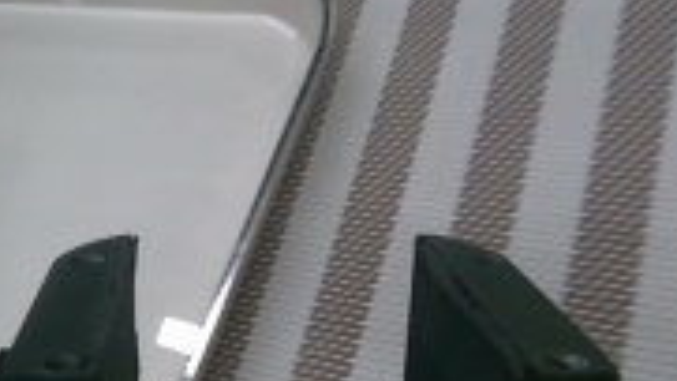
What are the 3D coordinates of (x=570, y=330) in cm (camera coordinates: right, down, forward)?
(2.1, 1.3, 7.9)

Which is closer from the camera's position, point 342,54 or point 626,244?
point 626,244

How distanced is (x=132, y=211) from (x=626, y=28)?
111 millimetres

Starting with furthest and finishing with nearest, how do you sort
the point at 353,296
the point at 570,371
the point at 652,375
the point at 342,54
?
the point at 342,54, the point at 353,296, the point at 652,375, the point at 570,371

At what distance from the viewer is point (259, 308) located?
0.164m

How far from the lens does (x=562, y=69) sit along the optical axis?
17.5 cm

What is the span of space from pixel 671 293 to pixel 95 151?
130 mm

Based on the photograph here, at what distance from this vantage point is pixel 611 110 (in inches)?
6.61

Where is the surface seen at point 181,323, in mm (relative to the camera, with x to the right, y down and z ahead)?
(-33, 28, 167)

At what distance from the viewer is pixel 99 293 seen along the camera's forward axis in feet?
0.269

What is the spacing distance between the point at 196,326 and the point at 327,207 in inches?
1.46

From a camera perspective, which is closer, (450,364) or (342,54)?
(450,364)

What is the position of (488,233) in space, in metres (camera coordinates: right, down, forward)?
(0.028, 0.009, 0.161)

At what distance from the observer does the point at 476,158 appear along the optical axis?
170mm

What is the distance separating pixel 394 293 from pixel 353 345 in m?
0.013

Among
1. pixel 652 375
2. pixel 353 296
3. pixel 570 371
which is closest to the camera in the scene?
pixel 570 371

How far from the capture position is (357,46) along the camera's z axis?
0.193m

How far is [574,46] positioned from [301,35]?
0.060 metres

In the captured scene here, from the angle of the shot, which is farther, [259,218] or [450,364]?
[259,218]

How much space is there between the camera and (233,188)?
7.14 inches

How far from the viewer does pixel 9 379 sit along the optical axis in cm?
6.7

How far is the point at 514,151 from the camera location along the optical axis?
0.553ft

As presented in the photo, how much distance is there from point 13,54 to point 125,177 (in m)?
0.065
